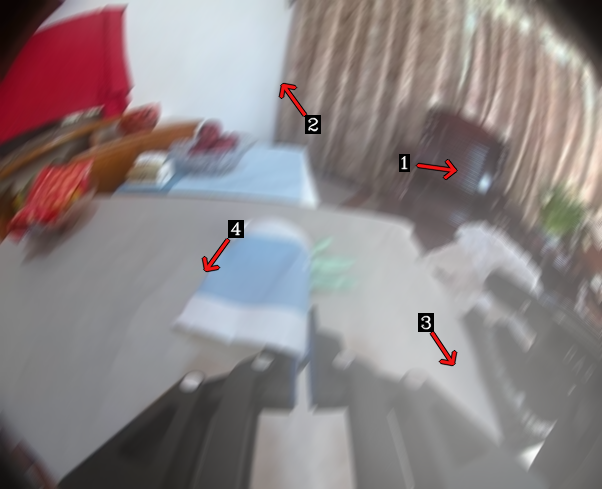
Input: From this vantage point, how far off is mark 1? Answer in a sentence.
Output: As far as I can tell, mark 1 is 1373mm from the camera.
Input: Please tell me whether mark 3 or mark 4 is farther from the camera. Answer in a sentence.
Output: Of the pair mark 3 and mark 4, the one farther out is mark 4.
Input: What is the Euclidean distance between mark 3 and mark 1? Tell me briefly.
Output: Straight-line distance, mark 3 to mark 1: 1668mm.
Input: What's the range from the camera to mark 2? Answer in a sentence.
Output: From the viewpoint of this photo, mark 2 is 2046mm away.
